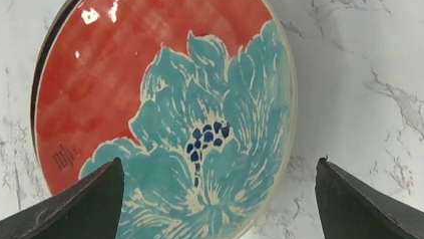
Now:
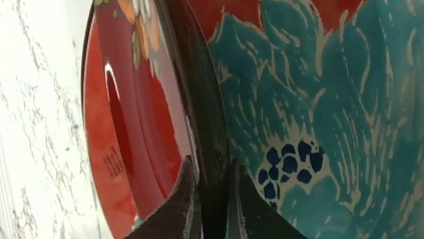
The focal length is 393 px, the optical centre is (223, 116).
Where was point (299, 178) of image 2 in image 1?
[214, 144]
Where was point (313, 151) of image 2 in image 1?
[223, 126]
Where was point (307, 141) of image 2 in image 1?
[219, 121]
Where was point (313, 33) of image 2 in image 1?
[222, 58]
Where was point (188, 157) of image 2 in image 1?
moved
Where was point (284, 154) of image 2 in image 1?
[204, 131]
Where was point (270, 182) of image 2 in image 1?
[194, 150]
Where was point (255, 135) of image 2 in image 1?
[184, 122]
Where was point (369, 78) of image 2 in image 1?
[254, 80]
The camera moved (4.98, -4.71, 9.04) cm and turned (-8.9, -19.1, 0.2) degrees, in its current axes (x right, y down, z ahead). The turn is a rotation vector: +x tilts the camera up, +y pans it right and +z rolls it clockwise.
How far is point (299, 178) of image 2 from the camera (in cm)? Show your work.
In image 1: (214, 144)
Lens distortion: small
With the camera's turn undone = (214, 144) rotated by (8.9, 19.1, -0.2) degrees = (349, 82)
Disparity in y = 82 - 178 = -96 px
Pixels from centre = 82 - 116 = -34 px
Depth = (focal length * move down - pixels from centre * move ahead) / disparity = (393 * (-4.71) - (-34) * 9.04) / (-96) = (-1851.03 - (-307.36)) / (-96) = -1543.67 / (-96) = 16.1 cm
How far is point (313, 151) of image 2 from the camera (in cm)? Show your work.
In image 1: (223, 126)
Lens distortion: small
With the camera's turn undone = (223, 126) rotated by (8.9, 19.1, -0.2) degrees = (360, 63)
Disparity in y = 63 - 151 = -88 px
Pixels from centre = 63 - 116 = -53 px
Depth = (focal length * move down - pixels from centre * move ahead) / disparity = (393 * (-4.71) - (-53) * 9.04) / (-88) = (-1851.03 - (-479.12)) / (-88) = -1371.91 / (-88) = 15.6 cm
